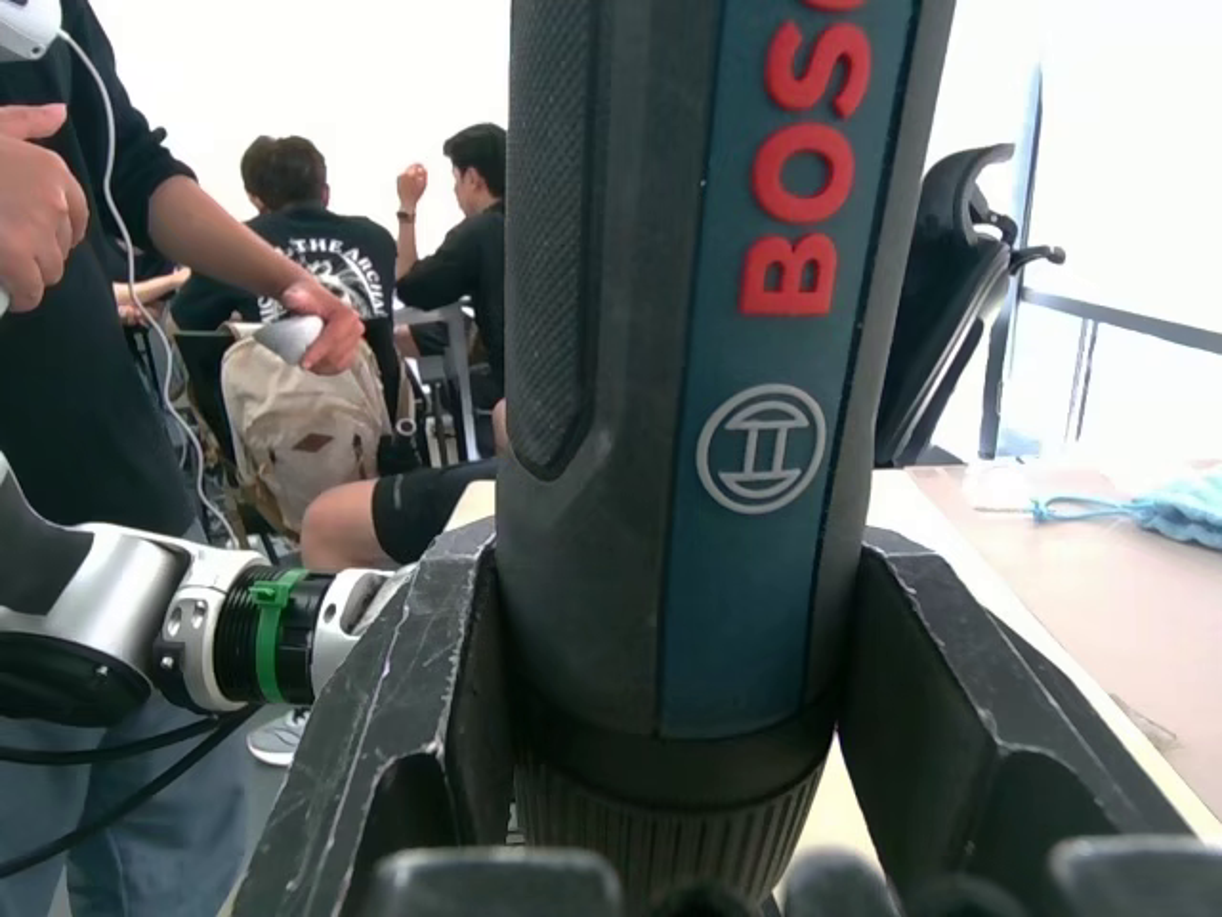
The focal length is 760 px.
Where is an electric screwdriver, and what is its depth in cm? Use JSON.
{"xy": [718, 157], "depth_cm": 5.5}
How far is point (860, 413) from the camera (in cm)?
6.5
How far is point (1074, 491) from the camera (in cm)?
62.6
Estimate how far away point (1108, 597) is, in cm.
46.7
